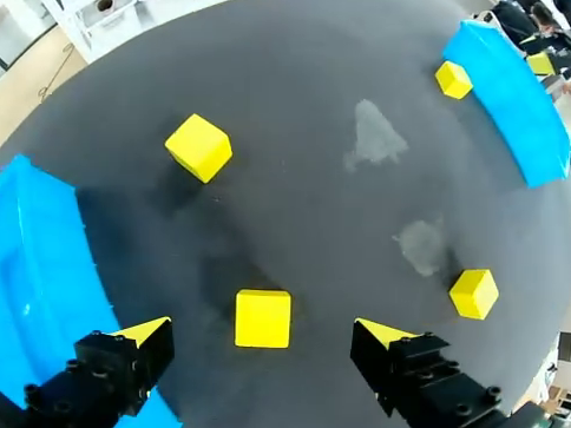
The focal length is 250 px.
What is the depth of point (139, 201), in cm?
17.0
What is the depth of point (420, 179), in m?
0.176
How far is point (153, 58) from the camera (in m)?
0.192
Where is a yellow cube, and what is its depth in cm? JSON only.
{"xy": [262, 318], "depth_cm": 13.0}
